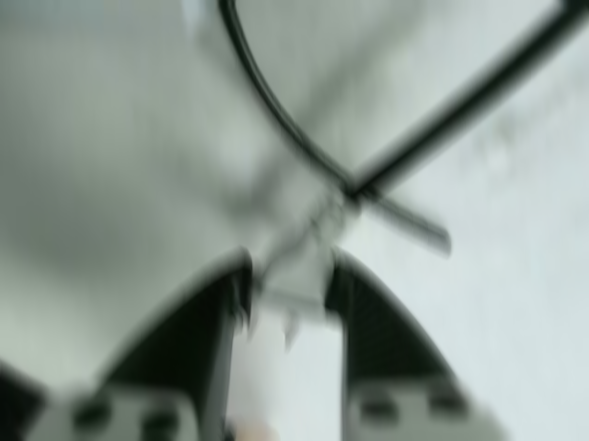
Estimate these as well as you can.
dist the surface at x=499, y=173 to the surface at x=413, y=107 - 1.3 in.
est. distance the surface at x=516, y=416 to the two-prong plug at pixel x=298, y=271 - 5.0 in.
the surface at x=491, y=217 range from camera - 5.1 in.
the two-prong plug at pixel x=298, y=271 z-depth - 4.6 in.
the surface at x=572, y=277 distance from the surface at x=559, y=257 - 0.4 in.
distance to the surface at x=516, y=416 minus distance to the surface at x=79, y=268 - 1.1 in.
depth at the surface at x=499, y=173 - 4.8 in.
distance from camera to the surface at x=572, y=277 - 5.4 in.
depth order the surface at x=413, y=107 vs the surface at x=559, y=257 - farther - The surface at x=559, y=257.
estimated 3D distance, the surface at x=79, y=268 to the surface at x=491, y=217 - 5.3 in.
